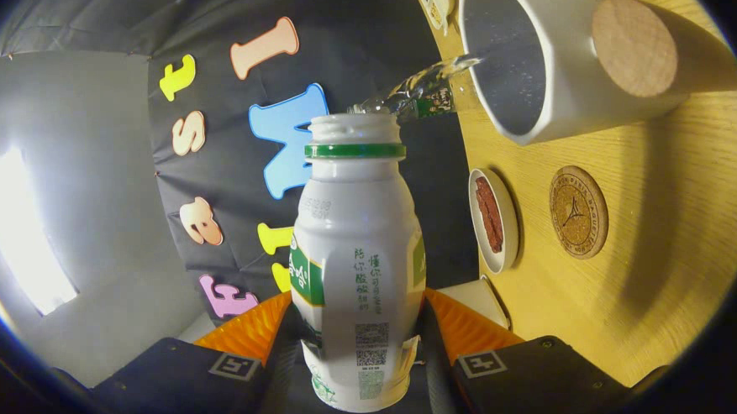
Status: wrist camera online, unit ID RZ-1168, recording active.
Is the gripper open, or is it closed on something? The gripper is closed around a bottle.
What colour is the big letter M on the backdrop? Light blue
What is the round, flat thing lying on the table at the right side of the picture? It is a round cork coaster.
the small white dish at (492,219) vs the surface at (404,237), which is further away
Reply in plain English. The small white dish at (492,219) is further away.
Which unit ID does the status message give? RZ-1168
